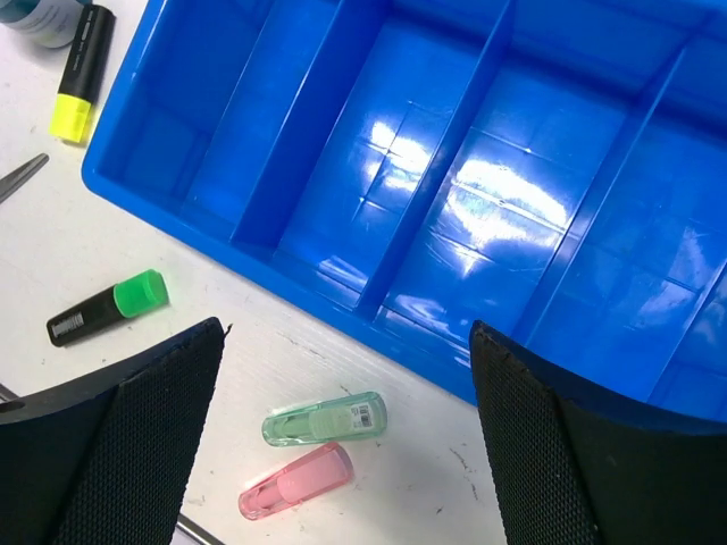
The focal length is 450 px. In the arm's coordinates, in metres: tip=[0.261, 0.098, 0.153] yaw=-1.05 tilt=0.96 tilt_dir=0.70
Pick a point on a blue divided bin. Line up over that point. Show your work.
Blue divided bin: at (466, 112)
Where the gripper would land: (380, 321)
Gap right in the image ≈ 0.038 m
Gap up in the image ≈ 0.113 m
Image right, in the arm's axes = (cos(yaw), sin(yaw)) = (cos(-1.05), sin(-1.05)) = (0.498, -0.867)
Image up, in the arm's axes = (-sin(yaw), cos(yaw)) = (0.867, 0.498)
Move = gap right · image right + gap up · image up = 0.038 · (0.498, -0.867) + 0.113 · (0.867, 0.498) = (0.117, 0.023) m
Target = tip + move = (0.261, 0.098) + (0.117, 0.023) = (0.378, 0.121) m
Length of the move = √(0.117² + 0.023²) = 0.119 m
Already lined up (within 0.02 m)? 0.119 ≥ 0.02, so no
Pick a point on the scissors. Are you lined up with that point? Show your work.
Scissors: at (24, 173)
Where the gripper would land: (380, 321)
Gap right in the image ≈ -0.317 m
Gap up in the image ≈ 0.110 m
Image right, in the arm's axes = (cos(yaw), sin(yaw)) = (cos(-1.05), sin(-1.05)) = (0.498, -0.867)
Image up, in the arm's axes = (-sin(yaw), cos(yaw)) = (0.867, 0.498)
Move = gap right · image right + gap up · image up = -0.317 · (0.498, -0.867) + 0.110 · (0.867, 0.498) = (-0.062, 0.330) m
Target = tip + move = (0.261, 0.098) + (-0.062, 0.330) = (0.199, 0.428) m
Length of the move = √((-0.062)² + 0.330²) = 0.336 m
Lined up (within 0.02 m)? 0.336 ≥ 0.02, so no
